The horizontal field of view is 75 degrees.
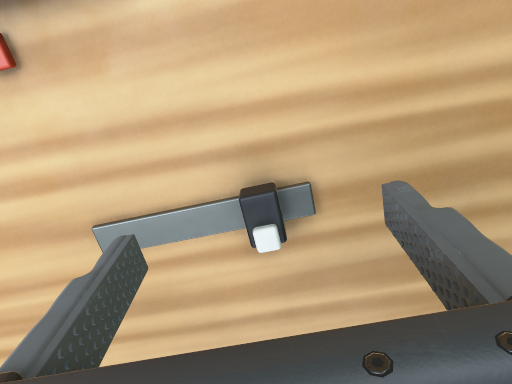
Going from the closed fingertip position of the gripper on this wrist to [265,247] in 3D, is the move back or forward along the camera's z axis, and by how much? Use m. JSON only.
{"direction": "forward", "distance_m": 0.091}

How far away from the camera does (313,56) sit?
225mm

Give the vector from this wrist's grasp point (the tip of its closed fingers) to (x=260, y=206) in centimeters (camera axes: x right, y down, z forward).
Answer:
(0.2, -0.6, 8.8)

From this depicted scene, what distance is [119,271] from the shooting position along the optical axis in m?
0.135

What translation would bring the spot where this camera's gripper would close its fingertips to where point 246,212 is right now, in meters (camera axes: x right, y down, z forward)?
(-0.008, -0.002, 0.090)

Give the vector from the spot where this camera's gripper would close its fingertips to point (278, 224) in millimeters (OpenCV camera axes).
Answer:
(15, 7, 93)

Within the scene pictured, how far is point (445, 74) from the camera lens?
8.98 inches

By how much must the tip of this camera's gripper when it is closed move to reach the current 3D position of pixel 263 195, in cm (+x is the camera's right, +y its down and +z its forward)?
(0.4, -1.4, 8.5)

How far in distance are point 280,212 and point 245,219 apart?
2.6cm

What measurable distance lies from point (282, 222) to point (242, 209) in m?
0.031

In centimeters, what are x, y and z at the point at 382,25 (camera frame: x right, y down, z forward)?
(8.2, -10.8, 21.7)

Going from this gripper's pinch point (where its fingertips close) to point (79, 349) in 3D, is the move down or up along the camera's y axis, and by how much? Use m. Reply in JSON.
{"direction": "down", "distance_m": 0.032}

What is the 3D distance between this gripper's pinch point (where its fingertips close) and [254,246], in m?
0.104

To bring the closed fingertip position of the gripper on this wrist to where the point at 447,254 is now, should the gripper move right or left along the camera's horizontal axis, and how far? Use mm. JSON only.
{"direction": "right", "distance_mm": 52}

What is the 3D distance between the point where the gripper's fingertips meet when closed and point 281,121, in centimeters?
11.4

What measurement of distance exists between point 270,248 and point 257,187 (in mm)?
45

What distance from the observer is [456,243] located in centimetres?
9.5

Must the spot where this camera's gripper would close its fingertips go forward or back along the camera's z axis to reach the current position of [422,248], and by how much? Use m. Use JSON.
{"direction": "back", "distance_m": 0.042}

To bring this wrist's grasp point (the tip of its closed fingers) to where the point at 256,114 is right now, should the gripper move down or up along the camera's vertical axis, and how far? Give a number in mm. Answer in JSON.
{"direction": "up", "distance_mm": 72}

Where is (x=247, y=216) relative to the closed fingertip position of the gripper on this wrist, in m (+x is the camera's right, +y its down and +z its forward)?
(-0.007, 0.001, 0.091)
